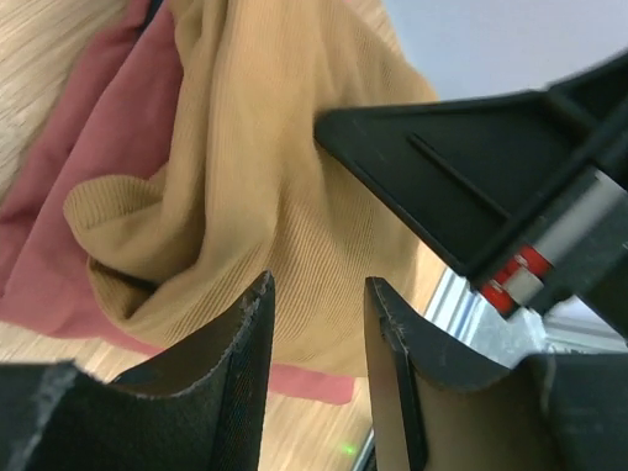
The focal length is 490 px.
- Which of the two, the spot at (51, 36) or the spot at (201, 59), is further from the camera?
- The spot at (51, 36)
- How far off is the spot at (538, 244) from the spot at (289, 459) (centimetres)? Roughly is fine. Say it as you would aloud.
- Twenty-four centimetres
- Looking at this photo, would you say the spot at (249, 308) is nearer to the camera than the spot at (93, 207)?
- Yes
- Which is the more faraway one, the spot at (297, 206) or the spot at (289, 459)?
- The spot at (289, 459)
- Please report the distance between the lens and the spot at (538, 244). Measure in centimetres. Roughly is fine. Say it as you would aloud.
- Thirteen centimetres
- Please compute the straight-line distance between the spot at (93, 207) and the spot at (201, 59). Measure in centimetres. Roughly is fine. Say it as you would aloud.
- Six centimetres
